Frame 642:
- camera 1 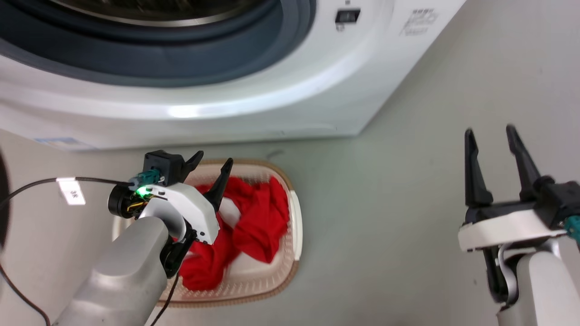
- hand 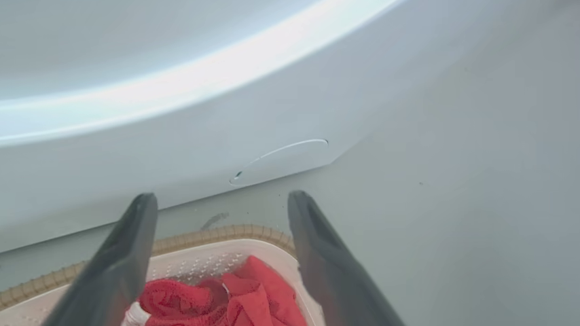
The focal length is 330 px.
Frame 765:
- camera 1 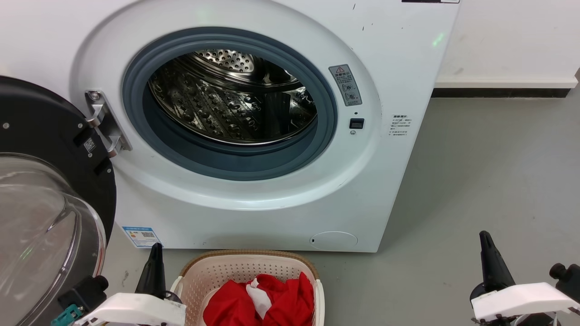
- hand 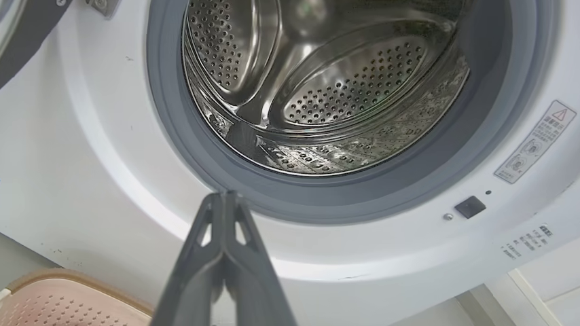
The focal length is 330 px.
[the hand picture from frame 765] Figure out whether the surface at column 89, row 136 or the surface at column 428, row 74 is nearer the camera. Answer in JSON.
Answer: {"value": "surface at column 89, row 136"}
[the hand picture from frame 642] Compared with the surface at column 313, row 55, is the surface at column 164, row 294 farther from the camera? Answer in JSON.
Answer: {"value": true}
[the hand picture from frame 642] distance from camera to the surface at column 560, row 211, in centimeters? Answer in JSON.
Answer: {"value_cm": 65.1}
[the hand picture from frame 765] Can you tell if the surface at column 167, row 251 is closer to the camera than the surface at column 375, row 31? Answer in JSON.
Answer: {"value": true}
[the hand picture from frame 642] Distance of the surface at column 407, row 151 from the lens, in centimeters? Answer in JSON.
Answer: {"value_cm": 59.2}
